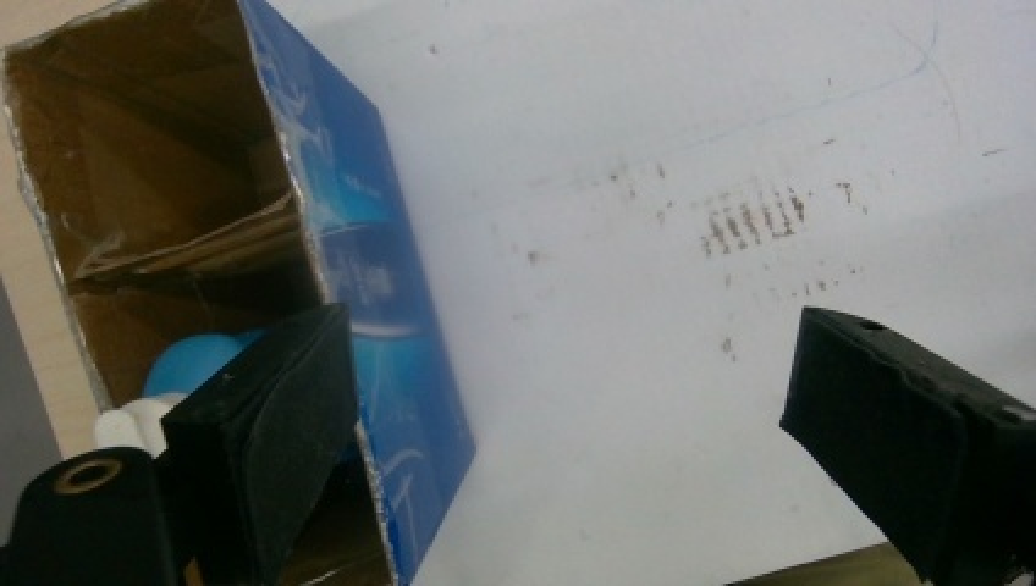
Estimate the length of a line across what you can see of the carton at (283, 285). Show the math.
Actual size ≈ 17.7 cm
Endpoints: (85, 352), (414, 242)
Apparent size = √((414 - 85)² + (352 - 242)²) = 347 px
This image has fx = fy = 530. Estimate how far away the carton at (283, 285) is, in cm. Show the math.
Distance from the camera = focal length · actual size / apparent size = 530 · 17.7 / 347 = 27.0 cm
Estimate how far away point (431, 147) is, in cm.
36.0
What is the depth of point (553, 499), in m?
0.368
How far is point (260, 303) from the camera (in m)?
0.321
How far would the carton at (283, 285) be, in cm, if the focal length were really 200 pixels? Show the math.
Distance from the camera = focal length · actual size / apparent size = 200 · 17.7 / 347 = 10.2 cm
